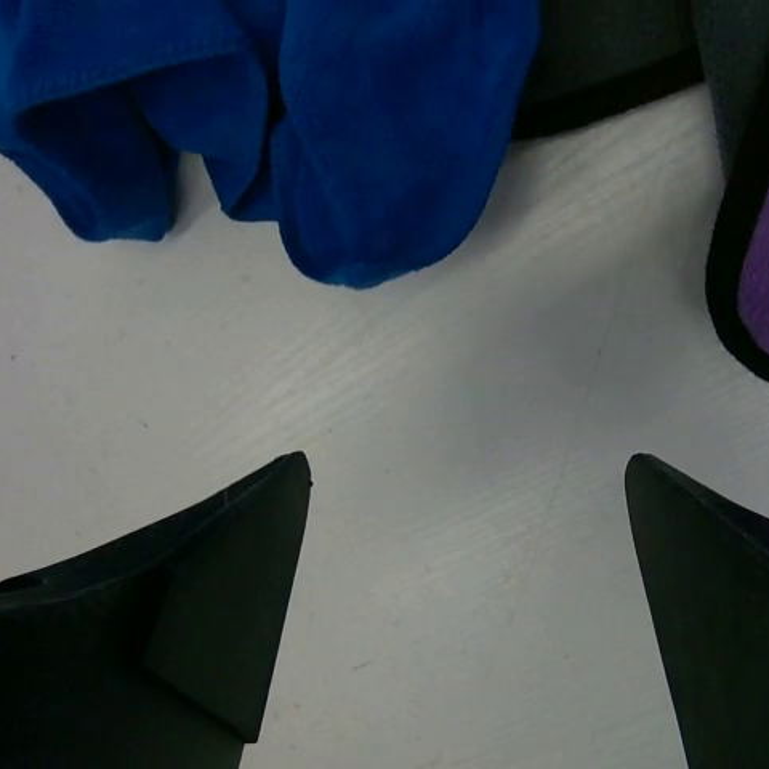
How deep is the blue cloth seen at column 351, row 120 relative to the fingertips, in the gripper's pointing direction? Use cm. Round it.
9 centimetres.
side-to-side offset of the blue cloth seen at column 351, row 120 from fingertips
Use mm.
33 millimetres to the left.
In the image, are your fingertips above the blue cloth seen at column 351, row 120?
No.
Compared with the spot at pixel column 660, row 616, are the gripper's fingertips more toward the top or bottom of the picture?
Top.
